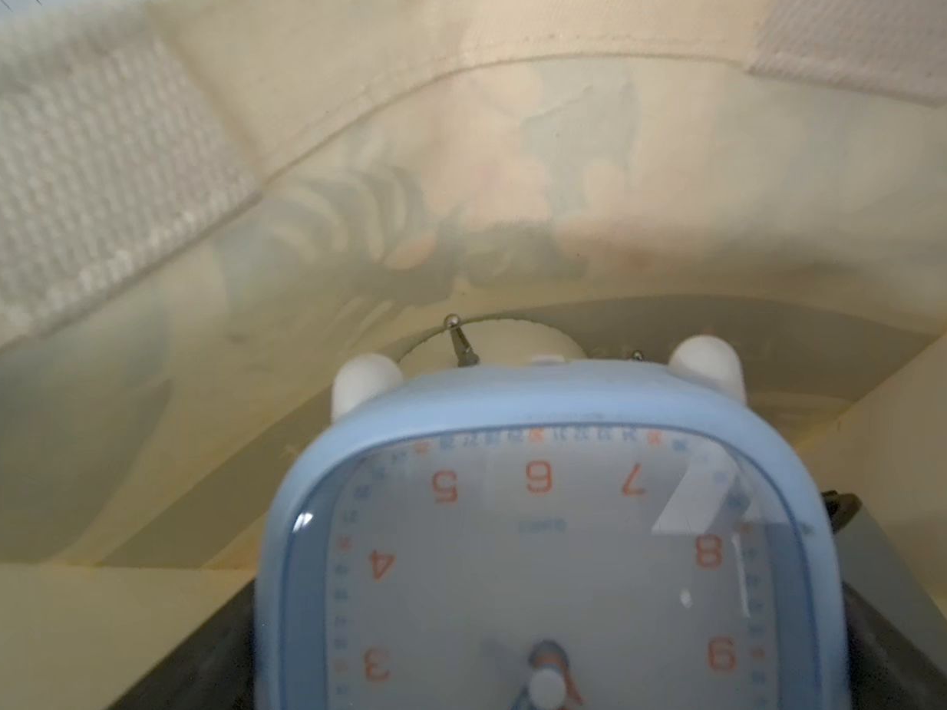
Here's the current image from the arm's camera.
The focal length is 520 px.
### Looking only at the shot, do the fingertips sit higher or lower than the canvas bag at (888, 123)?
Lower.

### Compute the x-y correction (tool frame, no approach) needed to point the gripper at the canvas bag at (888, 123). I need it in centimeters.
7.1 centimeters to the right / 7.1 centimeters up.

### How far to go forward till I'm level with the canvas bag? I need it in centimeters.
5.2 centimeters.

